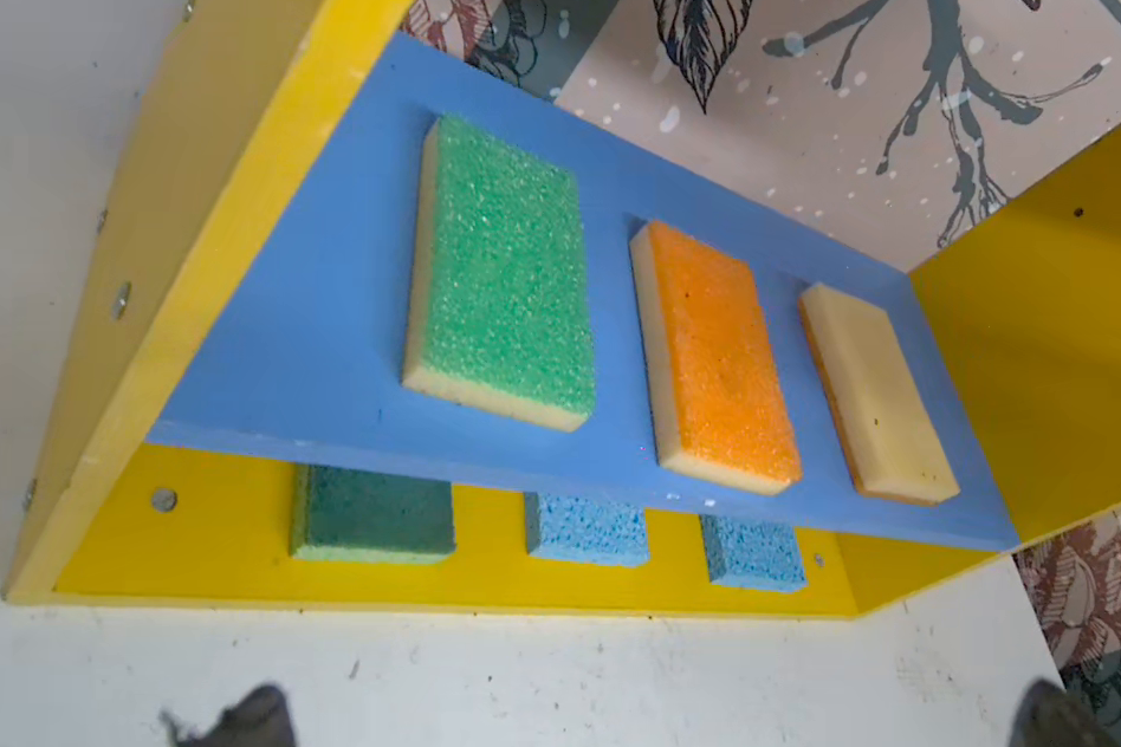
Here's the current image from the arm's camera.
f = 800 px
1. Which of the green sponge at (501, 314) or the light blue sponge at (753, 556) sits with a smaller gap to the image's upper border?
The green sponge
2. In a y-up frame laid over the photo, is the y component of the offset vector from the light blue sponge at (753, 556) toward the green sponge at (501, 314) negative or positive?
Positive
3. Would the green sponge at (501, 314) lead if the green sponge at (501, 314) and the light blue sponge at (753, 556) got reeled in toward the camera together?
Yes
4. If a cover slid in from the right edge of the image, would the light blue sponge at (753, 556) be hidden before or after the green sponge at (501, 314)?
Before
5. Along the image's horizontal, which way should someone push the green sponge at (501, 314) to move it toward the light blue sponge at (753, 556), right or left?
Right
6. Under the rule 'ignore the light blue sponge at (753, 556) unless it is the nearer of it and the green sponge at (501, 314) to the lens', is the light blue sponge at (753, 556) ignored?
Yes
